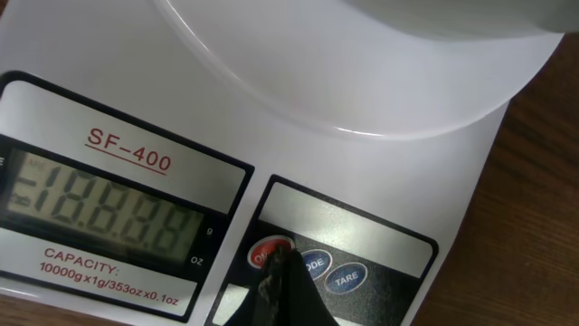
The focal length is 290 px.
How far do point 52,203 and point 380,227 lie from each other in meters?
0.10

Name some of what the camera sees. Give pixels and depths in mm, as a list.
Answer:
- white scale (380, 172): 99 mm
- red button (265, 251): 96 mm

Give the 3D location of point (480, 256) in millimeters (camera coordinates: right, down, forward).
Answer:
(91, 45, 139)

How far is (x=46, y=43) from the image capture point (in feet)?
0.24

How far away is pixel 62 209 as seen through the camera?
83 mm

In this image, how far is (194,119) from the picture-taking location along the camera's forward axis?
84mm

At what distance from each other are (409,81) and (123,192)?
88 millimetres

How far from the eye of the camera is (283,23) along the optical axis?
0.243 feet

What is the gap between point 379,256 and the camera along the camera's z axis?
103 mm

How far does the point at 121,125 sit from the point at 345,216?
0.07 m

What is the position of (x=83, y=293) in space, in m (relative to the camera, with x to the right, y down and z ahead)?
(-0.062, 0.039, 0.088)

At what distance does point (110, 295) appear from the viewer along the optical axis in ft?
0.29

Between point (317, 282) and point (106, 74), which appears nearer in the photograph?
point (106, 74)

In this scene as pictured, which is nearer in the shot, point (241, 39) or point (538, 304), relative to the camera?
point (241, 39)

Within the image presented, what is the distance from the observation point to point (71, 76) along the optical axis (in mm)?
77

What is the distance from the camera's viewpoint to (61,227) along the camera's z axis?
8.3 cm
